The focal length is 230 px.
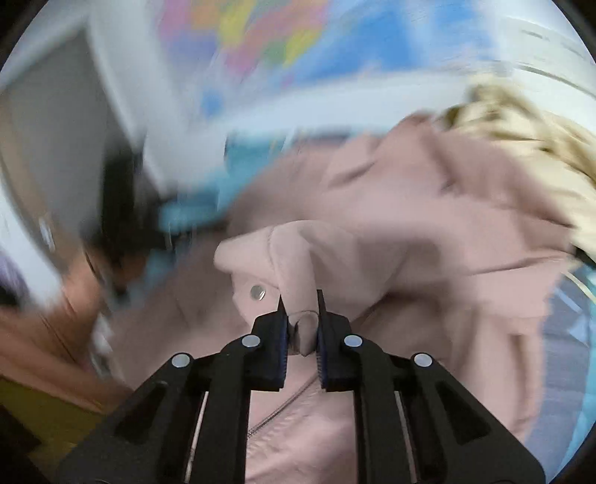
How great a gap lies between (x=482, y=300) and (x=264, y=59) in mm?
554

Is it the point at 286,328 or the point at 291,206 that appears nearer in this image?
the point at 286,328

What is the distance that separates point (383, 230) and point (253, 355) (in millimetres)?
188

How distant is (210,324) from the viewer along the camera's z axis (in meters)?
0.220

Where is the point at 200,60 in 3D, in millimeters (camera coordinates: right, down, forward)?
(-282, -516, 453)

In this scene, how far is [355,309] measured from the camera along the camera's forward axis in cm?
15.8

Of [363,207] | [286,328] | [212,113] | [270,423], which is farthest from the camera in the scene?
[212,113]

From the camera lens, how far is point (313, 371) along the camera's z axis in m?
0.155

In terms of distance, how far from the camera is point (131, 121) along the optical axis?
0.992 metres

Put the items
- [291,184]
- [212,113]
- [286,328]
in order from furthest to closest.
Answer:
[212,113] → [291,184] → [286,328]

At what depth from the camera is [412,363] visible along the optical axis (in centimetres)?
6.4

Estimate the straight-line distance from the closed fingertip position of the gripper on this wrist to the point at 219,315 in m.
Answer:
0.136

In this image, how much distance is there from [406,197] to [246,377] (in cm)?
25.5

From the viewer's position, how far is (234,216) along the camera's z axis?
1.097 feet

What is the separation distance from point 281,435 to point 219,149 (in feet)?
2.599

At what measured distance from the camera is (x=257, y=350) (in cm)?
7.7

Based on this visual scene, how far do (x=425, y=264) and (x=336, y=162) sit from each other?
203mm

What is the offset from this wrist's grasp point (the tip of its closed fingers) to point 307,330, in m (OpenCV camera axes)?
(0.003, 0.002, -0.034)

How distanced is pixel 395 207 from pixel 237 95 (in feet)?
1.667

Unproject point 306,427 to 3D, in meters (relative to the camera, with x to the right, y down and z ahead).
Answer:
(0.005, 0.121, 0.115)

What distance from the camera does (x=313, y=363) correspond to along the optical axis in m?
0.161

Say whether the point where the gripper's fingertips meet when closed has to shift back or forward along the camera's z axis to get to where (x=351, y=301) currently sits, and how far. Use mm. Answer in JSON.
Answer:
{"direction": "forward", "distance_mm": 25}

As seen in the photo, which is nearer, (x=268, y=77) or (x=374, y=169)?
(x=374, y=169)

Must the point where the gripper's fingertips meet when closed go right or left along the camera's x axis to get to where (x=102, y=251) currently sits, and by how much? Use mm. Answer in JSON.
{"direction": "left", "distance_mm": 192}

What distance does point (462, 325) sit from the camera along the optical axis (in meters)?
0.131

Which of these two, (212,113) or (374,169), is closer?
(374,169)

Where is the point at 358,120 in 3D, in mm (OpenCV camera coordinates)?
(113, -234, 386)
